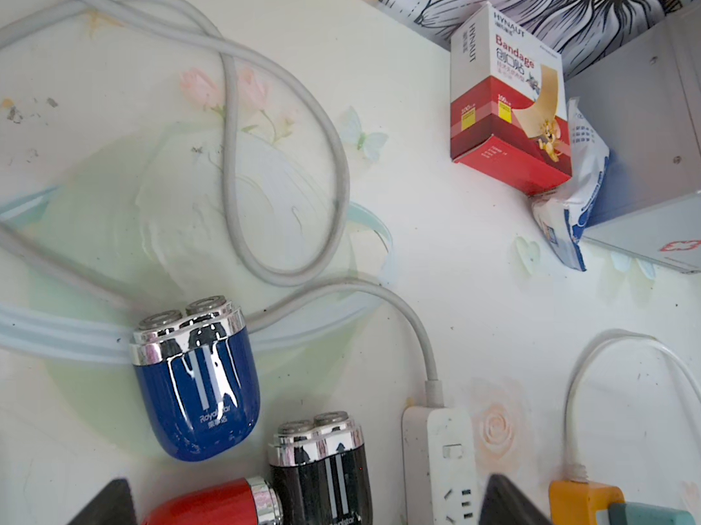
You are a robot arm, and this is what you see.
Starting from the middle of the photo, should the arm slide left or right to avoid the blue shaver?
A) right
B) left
A) right

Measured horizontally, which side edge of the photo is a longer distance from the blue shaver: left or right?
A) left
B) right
B) right

